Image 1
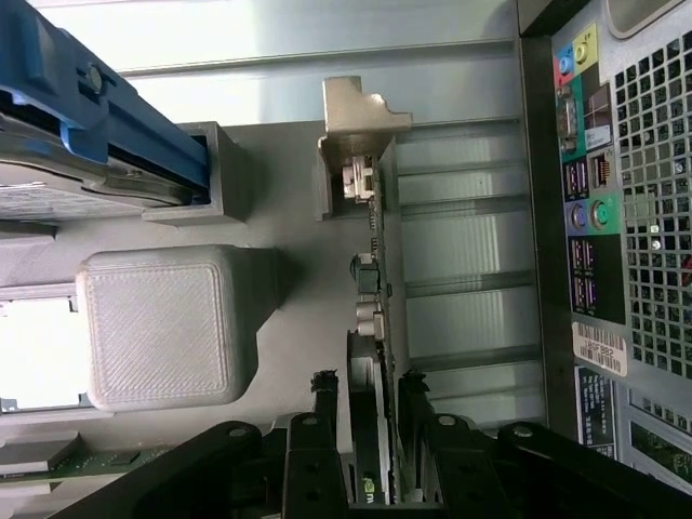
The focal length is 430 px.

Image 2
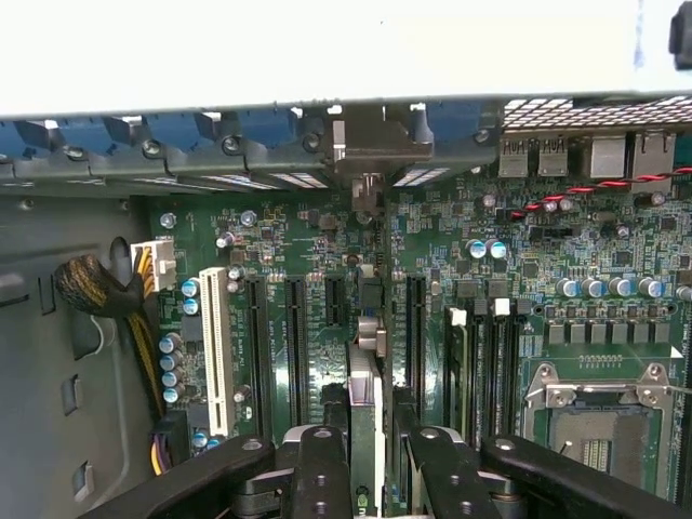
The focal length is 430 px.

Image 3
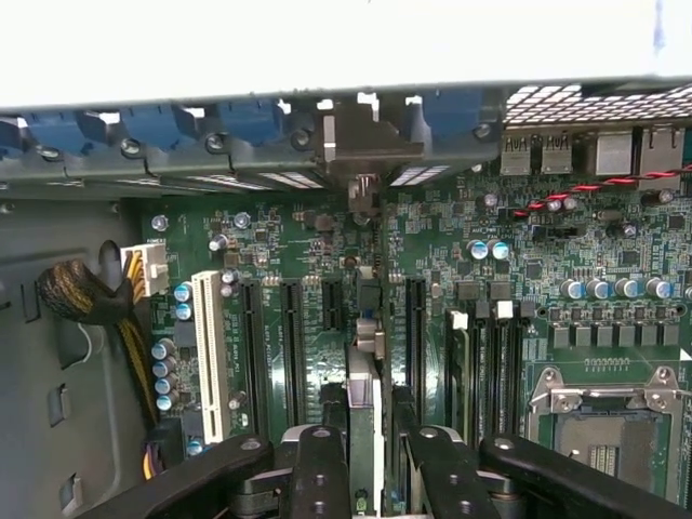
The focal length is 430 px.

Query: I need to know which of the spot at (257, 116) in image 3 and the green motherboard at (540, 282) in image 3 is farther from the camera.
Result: the green motherboard at (540, 282) in image 3
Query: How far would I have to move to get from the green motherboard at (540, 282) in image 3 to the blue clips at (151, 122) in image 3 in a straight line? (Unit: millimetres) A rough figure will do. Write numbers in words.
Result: one hundred eighty-five millimetres
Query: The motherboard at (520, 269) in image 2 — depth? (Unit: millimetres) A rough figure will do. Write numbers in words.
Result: two hundred thirteen millimetres
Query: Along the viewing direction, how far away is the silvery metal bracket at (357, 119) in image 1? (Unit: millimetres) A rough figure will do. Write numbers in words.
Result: ninety-four millimetres
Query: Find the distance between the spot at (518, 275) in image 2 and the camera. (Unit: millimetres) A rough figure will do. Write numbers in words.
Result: two hundred fourteen millimetres
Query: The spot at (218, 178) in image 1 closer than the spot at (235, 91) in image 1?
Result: yep
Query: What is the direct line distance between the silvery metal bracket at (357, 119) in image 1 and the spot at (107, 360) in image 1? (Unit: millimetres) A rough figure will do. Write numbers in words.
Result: sixty-eight millimetres
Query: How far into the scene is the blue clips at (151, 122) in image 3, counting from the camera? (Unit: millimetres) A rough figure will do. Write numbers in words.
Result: eighty-six millimetres
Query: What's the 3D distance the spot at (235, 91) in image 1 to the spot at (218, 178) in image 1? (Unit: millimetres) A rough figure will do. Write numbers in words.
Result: sixty-nine millimetres
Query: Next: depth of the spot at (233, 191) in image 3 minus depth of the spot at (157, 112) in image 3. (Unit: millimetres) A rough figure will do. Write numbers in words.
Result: one hundred three millimetres
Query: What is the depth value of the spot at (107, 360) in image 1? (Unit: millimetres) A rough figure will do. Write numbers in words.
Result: seventy-two millimetres
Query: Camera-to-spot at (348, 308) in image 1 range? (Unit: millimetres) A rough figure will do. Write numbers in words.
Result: two hundred fourteen millimetres
